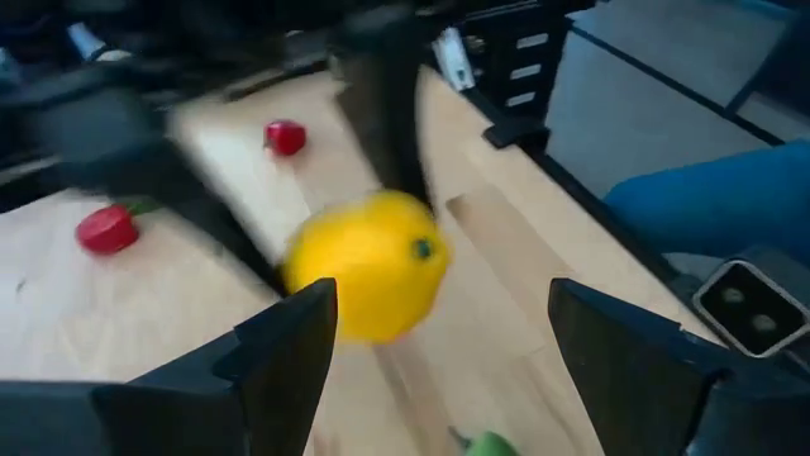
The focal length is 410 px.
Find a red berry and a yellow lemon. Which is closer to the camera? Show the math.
Red berry: at (105, 229), depth: about 28.4 cm
Yellow lemon: at (372, 245), depth: about 11.8 cm
Depths: 11.8 < 28.4
Closer to the camera: yellow lemon
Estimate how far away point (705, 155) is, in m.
1.475
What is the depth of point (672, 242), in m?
0.668
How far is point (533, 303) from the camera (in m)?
0.256
